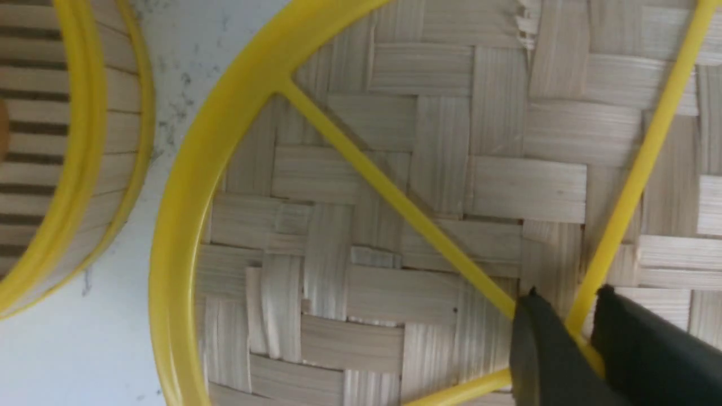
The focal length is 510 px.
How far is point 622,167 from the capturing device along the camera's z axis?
136 millimetres

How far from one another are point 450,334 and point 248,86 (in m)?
0.091

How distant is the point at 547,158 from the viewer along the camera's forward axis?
137 mm

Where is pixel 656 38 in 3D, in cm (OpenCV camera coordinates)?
(7.8, -4.5, 13.6)

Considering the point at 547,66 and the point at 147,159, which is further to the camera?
the point at 147,159

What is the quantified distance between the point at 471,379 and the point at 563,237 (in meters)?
0.046

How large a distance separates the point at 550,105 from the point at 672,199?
1.60 inches

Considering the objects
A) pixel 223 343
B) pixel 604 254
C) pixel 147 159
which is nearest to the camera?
pixel 604 254

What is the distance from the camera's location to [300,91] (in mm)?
146

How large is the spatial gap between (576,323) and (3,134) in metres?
0.254

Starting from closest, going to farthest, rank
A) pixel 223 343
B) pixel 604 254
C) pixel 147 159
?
pixel 604 254 → pixel 223 343 → pixel 147 159

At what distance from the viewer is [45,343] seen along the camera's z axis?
11.22 inches

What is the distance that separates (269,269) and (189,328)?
0.111 ft

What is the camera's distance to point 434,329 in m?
0.141

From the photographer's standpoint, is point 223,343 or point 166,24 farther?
point 166,24

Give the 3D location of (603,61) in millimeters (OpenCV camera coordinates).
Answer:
(65, -39, 137)

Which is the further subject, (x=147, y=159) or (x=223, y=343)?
(x=147, y=159)

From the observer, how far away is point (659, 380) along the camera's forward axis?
3.53 inches

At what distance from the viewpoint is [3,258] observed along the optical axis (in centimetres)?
25.0

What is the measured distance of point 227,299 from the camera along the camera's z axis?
0.506 feet

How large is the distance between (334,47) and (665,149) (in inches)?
3.68

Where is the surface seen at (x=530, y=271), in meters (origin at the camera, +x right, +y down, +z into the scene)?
(0.045, 0.017, 0.136)

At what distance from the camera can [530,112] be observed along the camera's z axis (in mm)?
138
